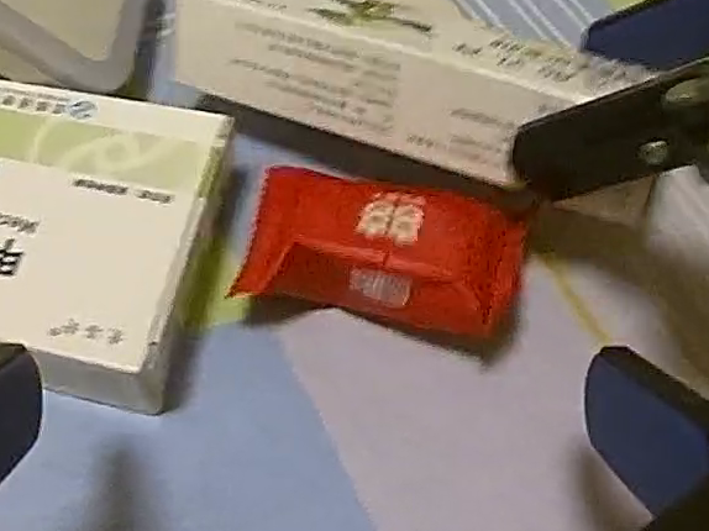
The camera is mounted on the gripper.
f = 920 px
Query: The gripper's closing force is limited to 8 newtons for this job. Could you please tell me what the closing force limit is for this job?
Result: The closing force limit is 8 newtons.
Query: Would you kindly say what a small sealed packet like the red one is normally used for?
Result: Holding and protecting its contents
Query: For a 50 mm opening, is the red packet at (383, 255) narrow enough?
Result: yes
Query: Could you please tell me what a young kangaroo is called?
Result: A joey
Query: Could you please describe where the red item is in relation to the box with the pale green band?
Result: The red item is next to the box, just to its right.
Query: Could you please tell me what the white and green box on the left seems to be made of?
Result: It seems to be made of thin cardboard.
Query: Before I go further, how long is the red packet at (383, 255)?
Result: 63 mm
